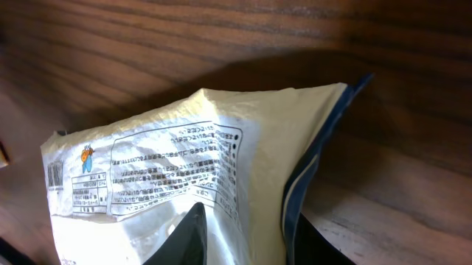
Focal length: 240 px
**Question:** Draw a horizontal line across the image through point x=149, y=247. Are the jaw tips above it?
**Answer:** Yes.

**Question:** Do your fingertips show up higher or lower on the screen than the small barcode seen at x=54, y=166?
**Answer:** The fingertips are lower in the image.

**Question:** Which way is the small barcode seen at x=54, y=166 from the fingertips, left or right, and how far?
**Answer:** My estimate is 12.5 centimetres to the left.

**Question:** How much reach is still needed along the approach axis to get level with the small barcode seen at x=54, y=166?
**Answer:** The small barcode seen at x=54, y=166 is 6.7 centimetres ahead.

